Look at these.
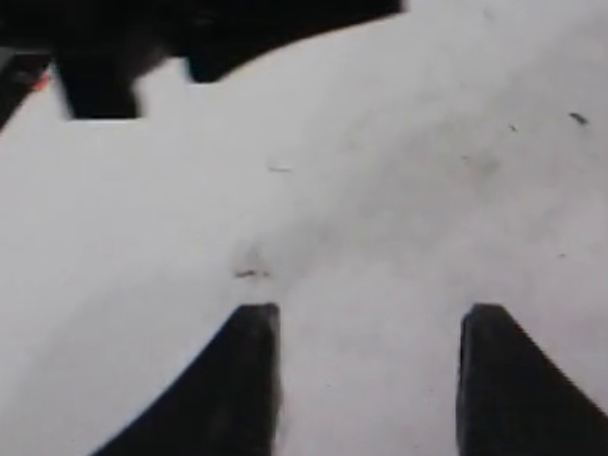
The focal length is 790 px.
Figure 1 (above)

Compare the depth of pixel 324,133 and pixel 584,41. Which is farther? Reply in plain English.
Probably pixel 324,133.
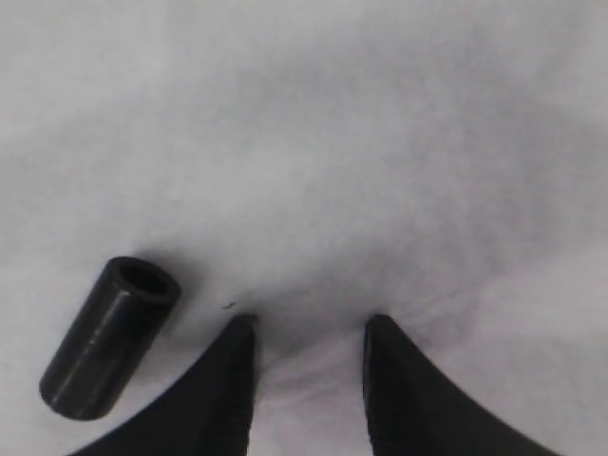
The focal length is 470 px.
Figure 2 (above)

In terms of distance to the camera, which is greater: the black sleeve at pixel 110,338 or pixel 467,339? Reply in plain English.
pixel 467,339
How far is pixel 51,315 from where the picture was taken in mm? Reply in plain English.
About 115 mm from the camera.
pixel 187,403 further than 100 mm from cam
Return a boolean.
False
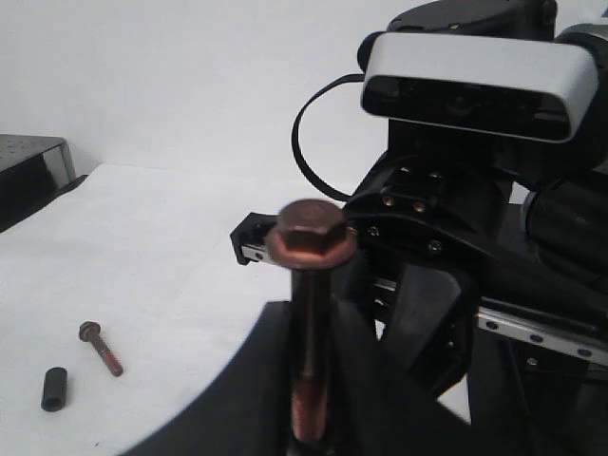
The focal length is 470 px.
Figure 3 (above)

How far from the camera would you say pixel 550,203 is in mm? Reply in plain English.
Its depth is about 372 mm.
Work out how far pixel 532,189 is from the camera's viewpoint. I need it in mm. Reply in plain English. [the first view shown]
Estimated at 435 mm.
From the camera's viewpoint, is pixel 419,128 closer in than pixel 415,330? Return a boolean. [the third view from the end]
False
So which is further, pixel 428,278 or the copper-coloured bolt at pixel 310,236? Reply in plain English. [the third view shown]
pixel 428,278
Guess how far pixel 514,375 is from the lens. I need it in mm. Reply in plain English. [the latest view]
Somewhere near 393 mm.
